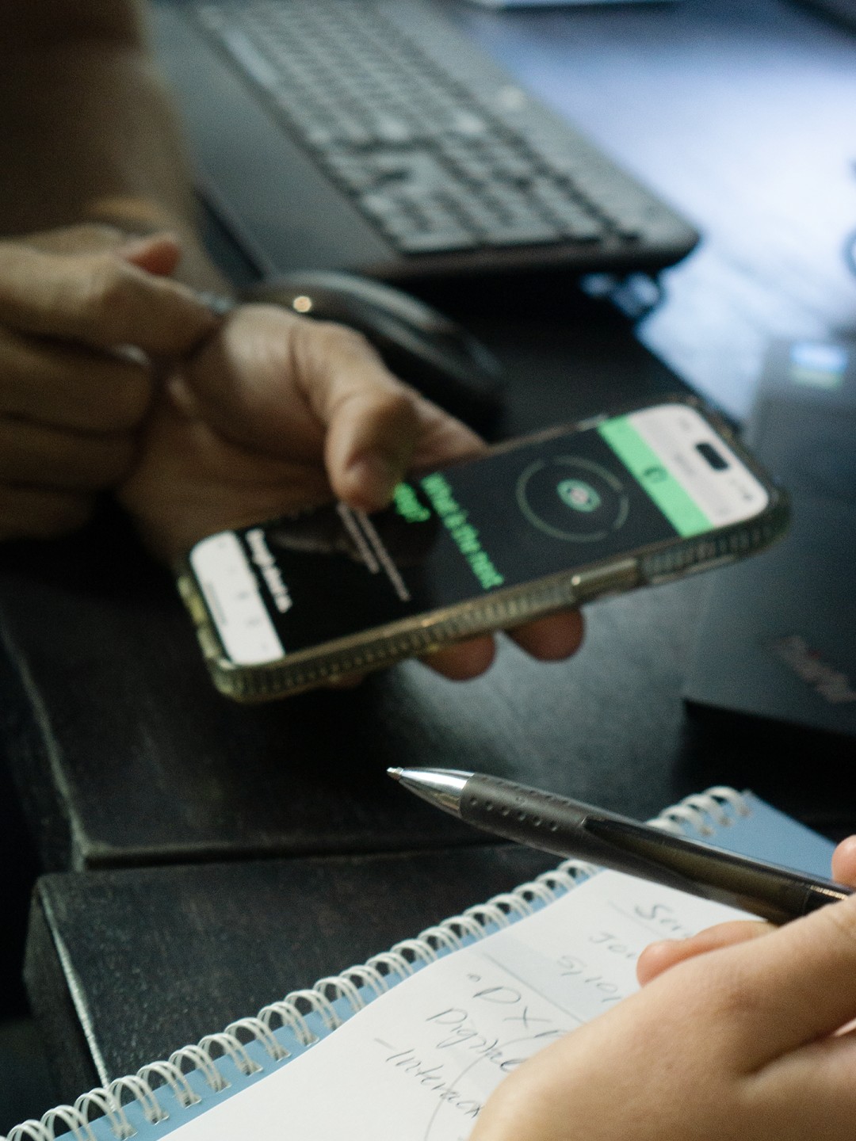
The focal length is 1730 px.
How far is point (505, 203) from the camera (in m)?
0.582
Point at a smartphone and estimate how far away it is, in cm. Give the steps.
Position in the image: (479, 547)
Opposite edges: (196, 625), (758, 466)
Size in pixels = √((758 - 196)² + (625 - 466)²) = 584 px
Real size ≈ 14.2 cm
Depth = focal length × real size / size in pixels = 1730 × 14.2 / 584 = 42.1 cm
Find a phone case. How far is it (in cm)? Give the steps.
Position in the image: (500, 601)
Opposite edges: (212, 678), (788, 500)
Size in pixels = √((788 - 212)² + (678 - 500)²) = 603 px
Real size ≈ 14.2 cm
Depth = focal length × real size / size in pixels = 1730 × 14.2 / 603 = 40.7 cm
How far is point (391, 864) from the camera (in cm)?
37.6
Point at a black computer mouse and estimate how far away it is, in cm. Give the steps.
Position in the image: (402, 339)
Opposite edges: (279, 277), (500, 396)
Size in pixels = √((500 - 279)² + (396 - 277)²) = 251 px
Real size ≈ 7.2 cm
Depth = focal length × real size / size in pixels = 1730 × 7.2 / 251 = 49.6 cm
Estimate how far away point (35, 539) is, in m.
0.457
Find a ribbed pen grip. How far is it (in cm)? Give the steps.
Position in the image: (547, 824)
Opposite edges: (464, 790), (689, 886)
Size in pixels = √((689 - 464)² + (886 - 790)²) = 245 px
Real size ≈ 4.7 cm
Depth = focal length × real size / size in pixels = 1730 × 4.7 / 245 = 33.2 cm
